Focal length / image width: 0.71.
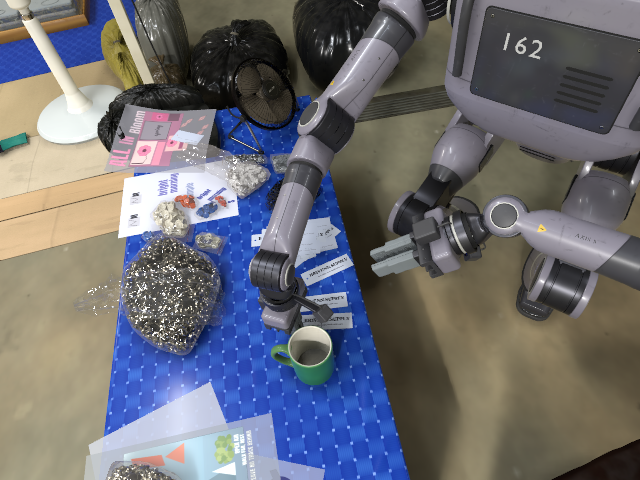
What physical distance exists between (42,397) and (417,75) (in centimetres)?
183.0

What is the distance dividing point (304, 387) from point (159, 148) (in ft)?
2.579

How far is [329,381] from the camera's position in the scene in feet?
2.857

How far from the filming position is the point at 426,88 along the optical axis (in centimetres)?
197.1

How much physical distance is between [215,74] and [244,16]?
825mm

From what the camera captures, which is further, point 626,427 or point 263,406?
point 626,427

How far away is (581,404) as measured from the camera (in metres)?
1.152

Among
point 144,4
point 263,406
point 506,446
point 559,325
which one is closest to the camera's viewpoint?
point 263,406

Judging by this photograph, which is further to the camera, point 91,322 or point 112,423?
point 91,322

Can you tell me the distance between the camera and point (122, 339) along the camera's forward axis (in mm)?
959

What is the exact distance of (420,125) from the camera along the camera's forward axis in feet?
6.024

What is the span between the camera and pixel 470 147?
41.40 inches

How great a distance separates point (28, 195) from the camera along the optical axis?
5.789 ft

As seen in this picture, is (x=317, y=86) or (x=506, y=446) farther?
(x=317, y=86)

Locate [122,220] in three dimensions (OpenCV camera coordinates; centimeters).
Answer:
(-49.6, -4.9, 116.2)

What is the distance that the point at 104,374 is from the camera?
1.302m

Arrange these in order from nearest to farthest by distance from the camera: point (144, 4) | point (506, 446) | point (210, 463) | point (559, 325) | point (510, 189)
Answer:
point (210, 463) → point (506, 446) → point (559, 325) → point (510, 189) → point (144, 4)

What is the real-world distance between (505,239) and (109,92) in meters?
1.780

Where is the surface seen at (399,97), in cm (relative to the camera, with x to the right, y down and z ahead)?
(33.5, -60.0, 194.9)

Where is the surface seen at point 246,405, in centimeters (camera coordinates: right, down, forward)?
(-13.6, 30.6, 85.6)

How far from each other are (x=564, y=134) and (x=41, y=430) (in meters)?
1.395

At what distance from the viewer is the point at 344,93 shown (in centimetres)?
81.2

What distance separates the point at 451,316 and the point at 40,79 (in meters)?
2.213
